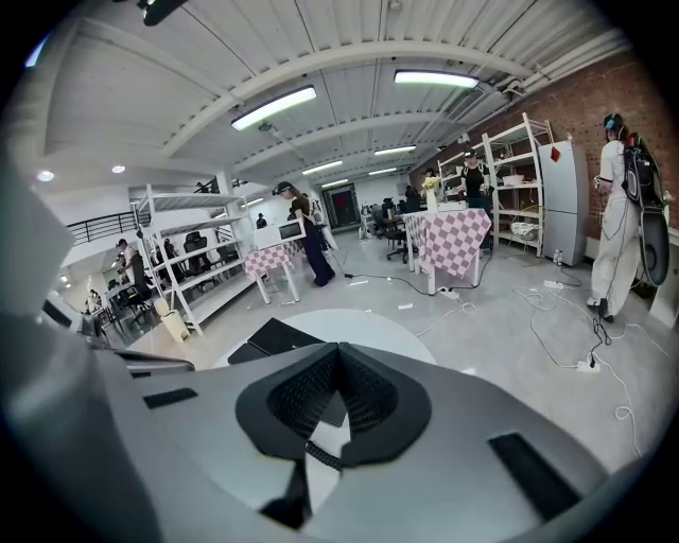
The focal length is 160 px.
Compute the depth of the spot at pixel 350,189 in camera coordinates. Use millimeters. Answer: Approx. 4932 millimeters.
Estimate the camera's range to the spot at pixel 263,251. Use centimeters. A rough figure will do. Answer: Approx. 183 centimeters.
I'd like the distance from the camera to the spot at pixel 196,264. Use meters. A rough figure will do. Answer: Approx. 2.36 meters.
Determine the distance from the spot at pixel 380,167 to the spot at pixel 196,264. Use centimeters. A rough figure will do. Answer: Approx. 554 centimeters.
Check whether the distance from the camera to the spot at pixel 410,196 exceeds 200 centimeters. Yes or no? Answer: Yes.
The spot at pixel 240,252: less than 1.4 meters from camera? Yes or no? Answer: No.
